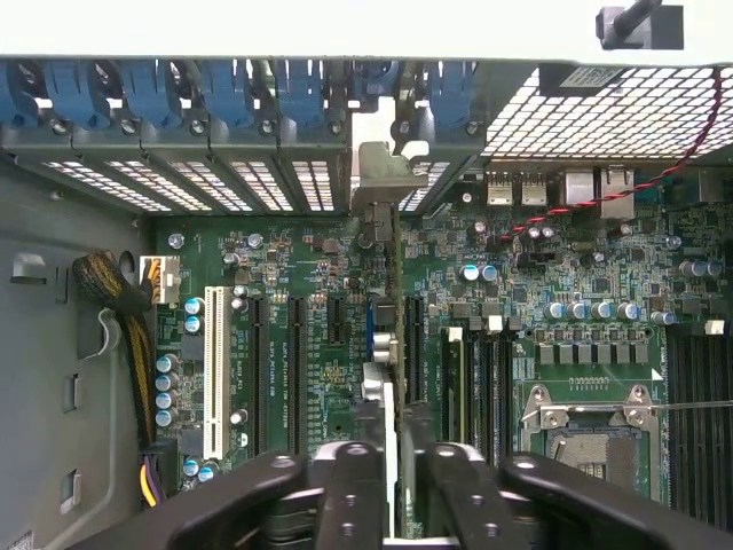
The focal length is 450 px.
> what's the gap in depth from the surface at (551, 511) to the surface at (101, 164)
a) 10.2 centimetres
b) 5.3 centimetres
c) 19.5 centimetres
b
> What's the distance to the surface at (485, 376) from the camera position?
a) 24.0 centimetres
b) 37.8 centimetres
a
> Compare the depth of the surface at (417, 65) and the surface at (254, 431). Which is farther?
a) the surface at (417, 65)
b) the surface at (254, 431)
b
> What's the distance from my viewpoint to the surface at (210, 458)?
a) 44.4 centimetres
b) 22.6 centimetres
b
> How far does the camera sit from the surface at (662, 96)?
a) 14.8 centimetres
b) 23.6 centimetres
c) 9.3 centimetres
a
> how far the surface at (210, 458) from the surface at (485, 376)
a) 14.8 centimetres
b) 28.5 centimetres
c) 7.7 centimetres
a
